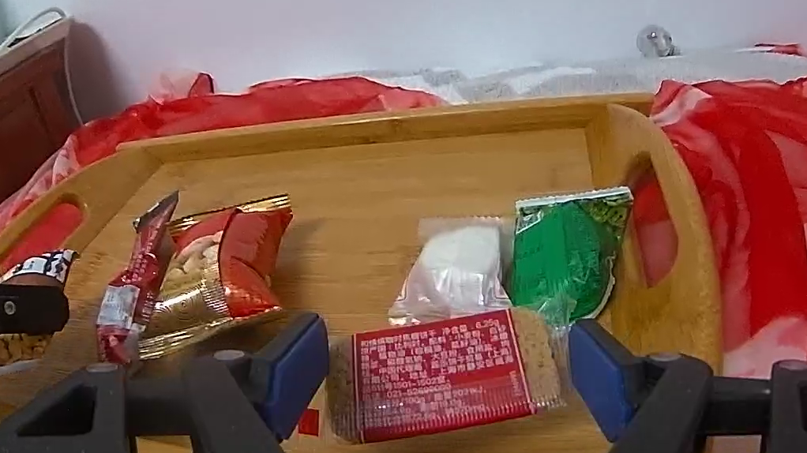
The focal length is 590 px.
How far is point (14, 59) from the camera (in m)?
0.490
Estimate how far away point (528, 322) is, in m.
0.136
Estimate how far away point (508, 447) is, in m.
0.166
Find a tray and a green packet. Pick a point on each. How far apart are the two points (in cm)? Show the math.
Tray: pixel (361, 177), depth ≈ 32.7 cm
Green packet: pixel (567, 238), depth ≈ 21.4 cm
Offset across the image ≈ 9.5 cm
Depth offset = 32.7 − 21.4 = 11.3 cm
Total distance = √(offset across the image² + depth offset²) = √(9.5² + 11.3²) = 14.8 cm
